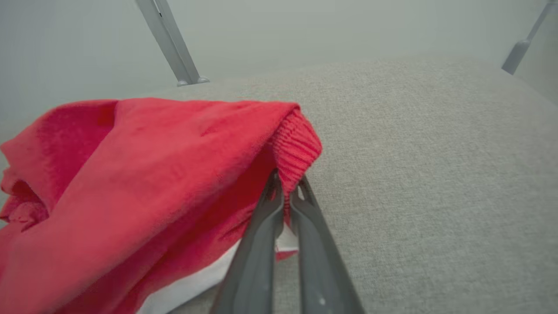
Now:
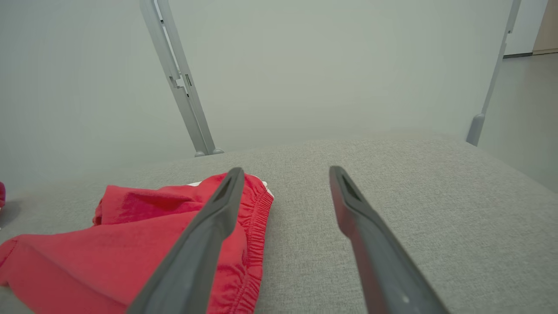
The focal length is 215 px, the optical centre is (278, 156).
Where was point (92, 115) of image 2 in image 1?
[48, 38]
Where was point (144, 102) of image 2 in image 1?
[104, 17]
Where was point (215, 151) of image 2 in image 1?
[200, 80]
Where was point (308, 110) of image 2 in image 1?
[311, 26]
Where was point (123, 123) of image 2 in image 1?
[85, 46]
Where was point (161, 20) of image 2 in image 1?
out of view
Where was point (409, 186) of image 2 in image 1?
[434, 137]
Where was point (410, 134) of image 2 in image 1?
[442, 61]
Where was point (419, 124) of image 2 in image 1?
[447, 49]
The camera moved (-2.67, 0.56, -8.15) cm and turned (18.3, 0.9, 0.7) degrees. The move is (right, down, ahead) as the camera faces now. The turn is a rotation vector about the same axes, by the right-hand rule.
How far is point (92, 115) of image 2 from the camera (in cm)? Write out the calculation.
Match in image 1: (48, 38)
Lens distortion: too large to triangulate
Depth ≈ 70.8 cm
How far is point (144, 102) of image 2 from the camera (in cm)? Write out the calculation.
Match in image 1: (104, 17)
Lens distortion: too large to triangulate
Depth ≈ 69.4 cm
